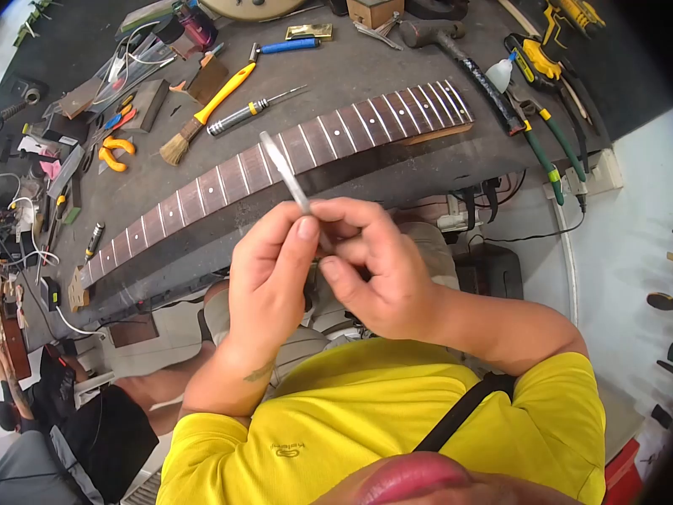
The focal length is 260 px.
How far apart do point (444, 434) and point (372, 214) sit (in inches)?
7.93

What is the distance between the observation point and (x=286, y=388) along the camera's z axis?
33.0 centimetres

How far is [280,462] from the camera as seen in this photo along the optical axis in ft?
0.554

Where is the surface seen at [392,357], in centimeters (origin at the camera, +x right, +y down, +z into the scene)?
(8.5, 15.3, 35.5)

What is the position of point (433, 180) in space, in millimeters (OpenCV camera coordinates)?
(113, -83, 276)

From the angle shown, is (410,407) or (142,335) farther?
(142,335)

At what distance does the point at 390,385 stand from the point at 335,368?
0.103 m

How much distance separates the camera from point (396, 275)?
18.7 centimetres

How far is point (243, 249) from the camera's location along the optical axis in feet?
0.613

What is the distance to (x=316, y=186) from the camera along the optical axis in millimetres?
291

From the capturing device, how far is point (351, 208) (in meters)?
0.183

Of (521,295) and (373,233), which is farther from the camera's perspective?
(521,295)

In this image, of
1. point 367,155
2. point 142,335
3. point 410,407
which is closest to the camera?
point 410,407

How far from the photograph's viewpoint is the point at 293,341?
0.529 metres

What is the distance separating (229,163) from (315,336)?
16.31 inches

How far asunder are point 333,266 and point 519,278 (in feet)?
2.649

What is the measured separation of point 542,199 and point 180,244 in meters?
0.816

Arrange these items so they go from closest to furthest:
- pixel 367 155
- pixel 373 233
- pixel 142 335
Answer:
pixel 373 233 < pixel 367 155 < pixel 142 335

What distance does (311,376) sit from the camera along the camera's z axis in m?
0.341

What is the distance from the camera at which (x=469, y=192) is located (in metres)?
0.579

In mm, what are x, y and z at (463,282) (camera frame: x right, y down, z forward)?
(478, 107, 883)

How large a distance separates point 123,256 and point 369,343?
398 millimetres

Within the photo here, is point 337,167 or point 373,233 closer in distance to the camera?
point 373,233
